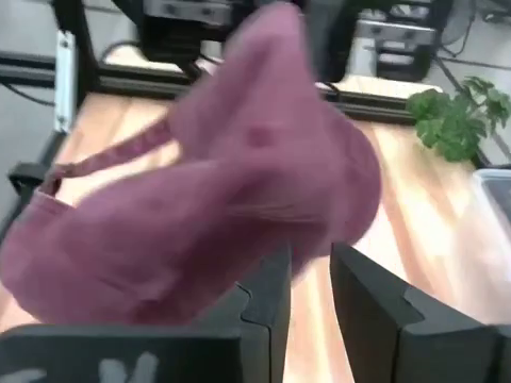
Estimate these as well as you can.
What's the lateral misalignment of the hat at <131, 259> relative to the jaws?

Left 6.3 centimetres.

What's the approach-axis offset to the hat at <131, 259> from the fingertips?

1.1 centimetres.

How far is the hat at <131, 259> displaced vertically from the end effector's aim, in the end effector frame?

Down 0.9 centimetres.

